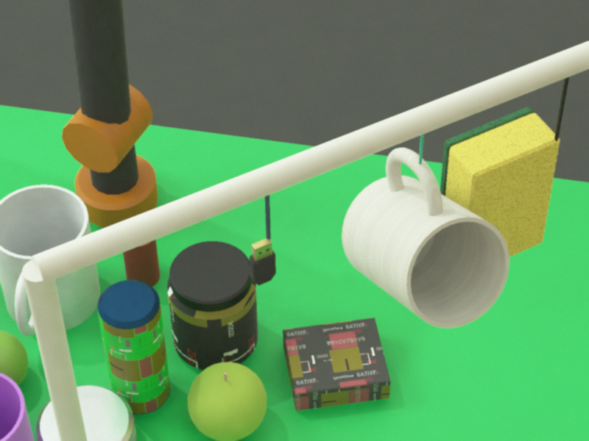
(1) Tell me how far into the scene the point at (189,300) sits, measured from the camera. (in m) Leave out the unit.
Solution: 1.30
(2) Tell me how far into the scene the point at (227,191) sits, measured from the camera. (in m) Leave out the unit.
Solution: 0.87
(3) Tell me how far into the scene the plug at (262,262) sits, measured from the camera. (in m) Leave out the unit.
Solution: 0.93
